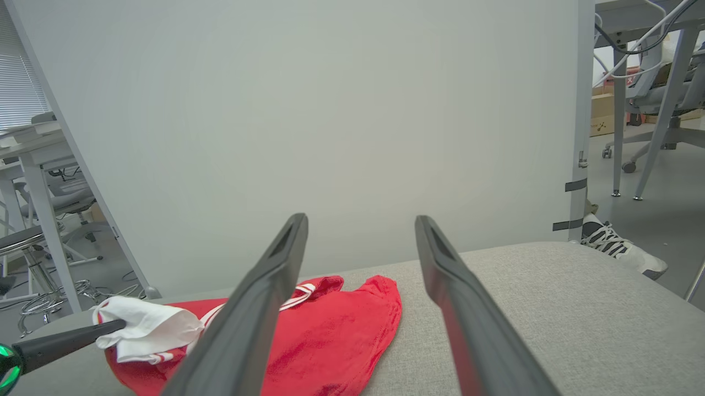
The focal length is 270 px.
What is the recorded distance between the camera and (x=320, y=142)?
61.6cm

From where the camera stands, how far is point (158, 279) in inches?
32.32

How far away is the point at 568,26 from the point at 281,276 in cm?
68.3

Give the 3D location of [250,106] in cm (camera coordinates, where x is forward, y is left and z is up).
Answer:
(60.8, 22.8, 20.6)

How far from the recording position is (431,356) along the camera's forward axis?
278 mm

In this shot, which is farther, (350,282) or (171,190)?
(171,190)

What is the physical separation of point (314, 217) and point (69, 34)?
73.7 centimetres

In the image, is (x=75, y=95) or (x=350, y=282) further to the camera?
(x=75, y=95)

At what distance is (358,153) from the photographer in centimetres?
61.4

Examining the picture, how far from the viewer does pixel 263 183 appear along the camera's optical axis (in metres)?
0.667

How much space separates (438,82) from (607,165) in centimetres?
180.3

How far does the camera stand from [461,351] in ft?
0.217

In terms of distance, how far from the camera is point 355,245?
69.1 centimetres

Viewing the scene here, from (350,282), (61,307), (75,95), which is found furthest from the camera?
(61,307)

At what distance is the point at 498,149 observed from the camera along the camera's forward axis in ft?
1.881

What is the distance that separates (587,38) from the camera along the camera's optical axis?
49.0 cm

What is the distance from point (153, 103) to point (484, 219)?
833 mm

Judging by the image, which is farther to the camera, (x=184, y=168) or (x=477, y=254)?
(x=184, y=168)

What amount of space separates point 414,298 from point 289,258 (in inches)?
12.77

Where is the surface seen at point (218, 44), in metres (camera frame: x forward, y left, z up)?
(0.573, 0.286, 0.331)

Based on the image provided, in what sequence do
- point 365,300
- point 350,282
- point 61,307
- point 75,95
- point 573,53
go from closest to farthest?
1. point 365,300
2. point 350,282
3. point 573,53
4. point 75,95
5. point 61,307

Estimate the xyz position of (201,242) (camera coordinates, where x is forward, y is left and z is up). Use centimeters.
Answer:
(75.1, 42.0, -12.7)

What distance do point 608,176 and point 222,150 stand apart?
197.9cm
